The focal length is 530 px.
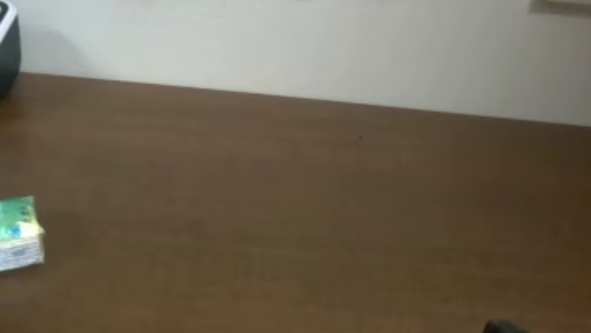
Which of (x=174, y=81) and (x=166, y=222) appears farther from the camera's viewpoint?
(x=174, y=81)

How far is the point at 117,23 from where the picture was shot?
576 millimetres

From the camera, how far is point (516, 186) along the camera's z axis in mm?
542

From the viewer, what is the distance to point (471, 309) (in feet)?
1.238

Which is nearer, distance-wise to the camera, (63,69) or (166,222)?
(166,222)

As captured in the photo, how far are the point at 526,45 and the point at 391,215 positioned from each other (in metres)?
0.319

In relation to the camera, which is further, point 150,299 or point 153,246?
point 153,246

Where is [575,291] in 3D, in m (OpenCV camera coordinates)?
(0.197, 0.089, 0.416)

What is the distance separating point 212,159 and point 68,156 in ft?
0.425

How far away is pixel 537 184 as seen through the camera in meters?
0.553

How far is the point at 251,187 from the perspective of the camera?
0.457 meters

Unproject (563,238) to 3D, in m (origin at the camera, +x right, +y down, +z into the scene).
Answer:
(0.217, 0.059, 0.475)

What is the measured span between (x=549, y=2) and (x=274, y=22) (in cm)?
30.0

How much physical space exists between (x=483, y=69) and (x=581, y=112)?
14.2 cm

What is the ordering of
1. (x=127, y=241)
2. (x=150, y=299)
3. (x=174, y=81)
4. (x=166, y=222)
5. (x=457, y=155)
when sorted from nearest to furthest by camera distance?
(x=150, y=299)
(x=127, y=241)
(x=166, y=222)
(x=457, y=155)
(x=174, y=81)

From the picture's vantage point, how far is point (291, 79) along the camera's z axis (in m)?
0.635

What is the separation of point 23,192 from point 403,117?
0.425m

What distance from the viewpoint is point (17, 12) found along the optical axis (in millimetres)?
506

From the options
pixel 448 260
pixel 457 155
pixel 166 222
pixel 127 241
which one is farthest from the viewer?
pixel 457 155

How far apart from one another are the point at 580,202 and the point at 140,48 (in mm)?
473

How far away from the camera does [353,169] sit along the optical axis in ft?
1.694

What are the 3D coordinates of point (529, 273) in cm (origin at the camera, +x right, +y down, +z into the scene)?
(17.0, 7.8, 42.5)

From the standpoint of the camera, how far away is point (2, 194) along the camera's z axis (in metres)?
0.386
